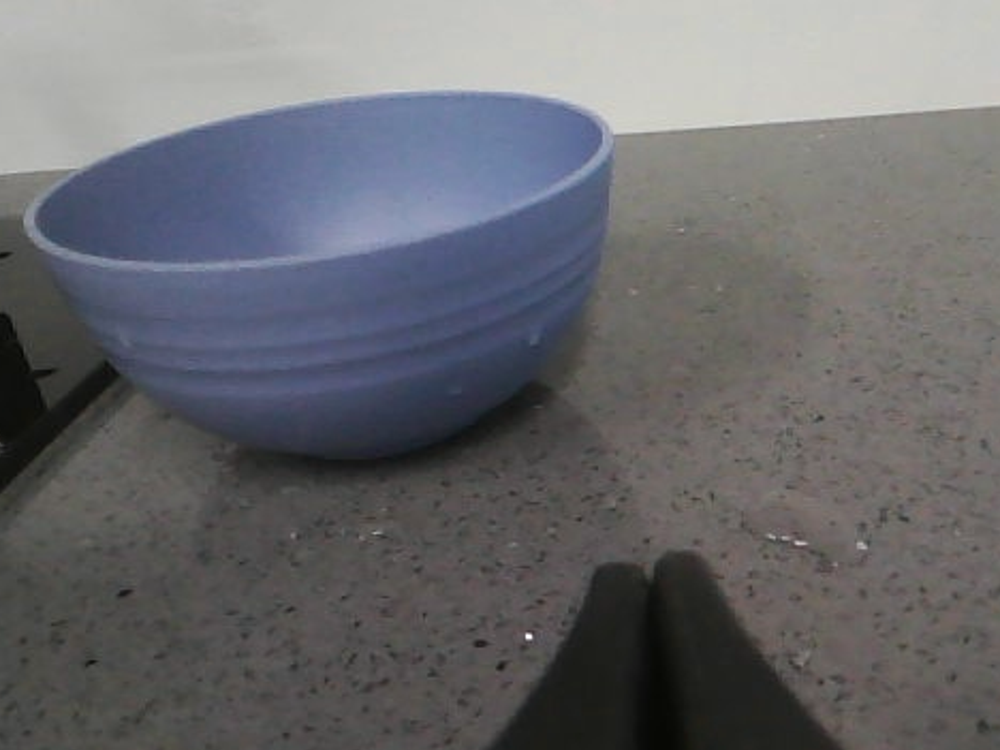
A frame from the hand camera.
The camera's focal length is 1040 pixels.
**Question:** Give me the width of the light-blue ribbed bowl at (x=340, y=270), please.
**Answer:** Probably around 12.2cm.

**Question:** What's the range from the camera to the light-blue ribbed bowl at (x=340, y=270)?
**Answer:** That's 21.8cm.

